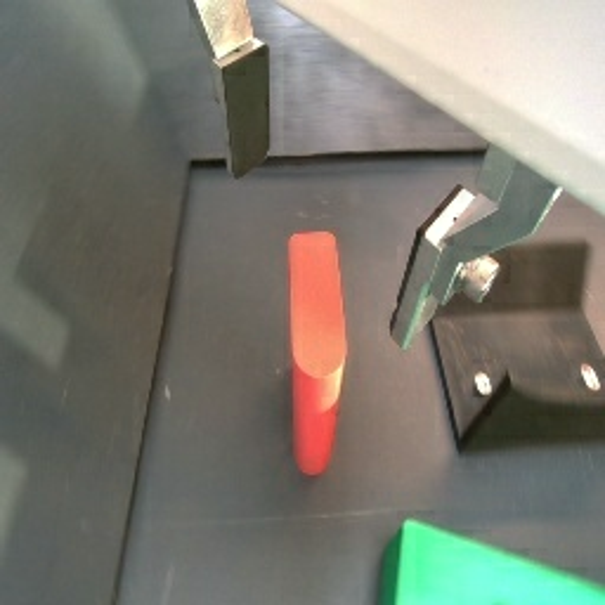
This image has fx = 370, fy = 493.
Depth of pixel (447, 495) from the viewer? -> 23.0 cm.
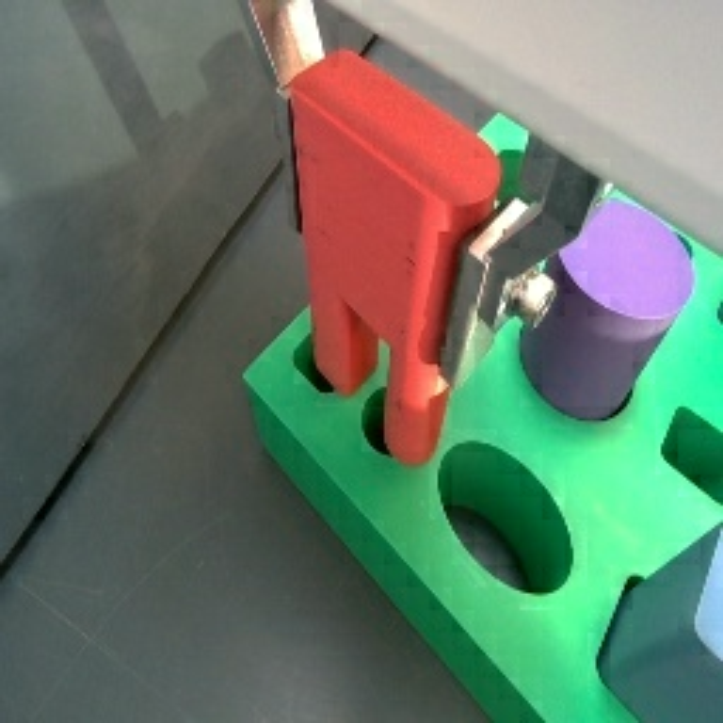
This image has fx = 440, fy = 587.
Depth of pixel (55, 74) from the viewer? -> 24.4 cm.
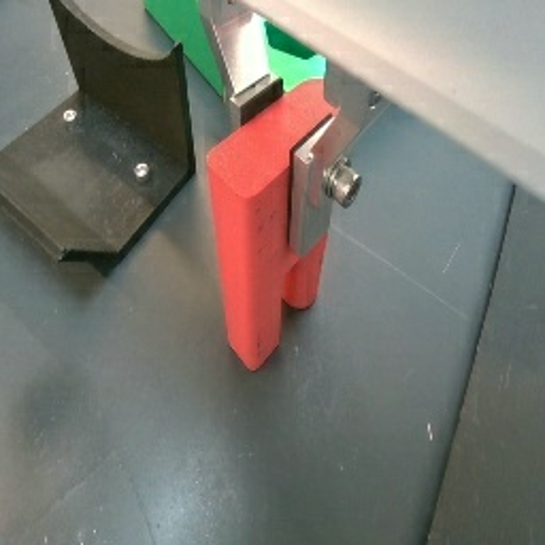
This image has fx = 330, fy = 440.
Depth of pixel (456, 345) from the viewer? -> 20.4 cm.
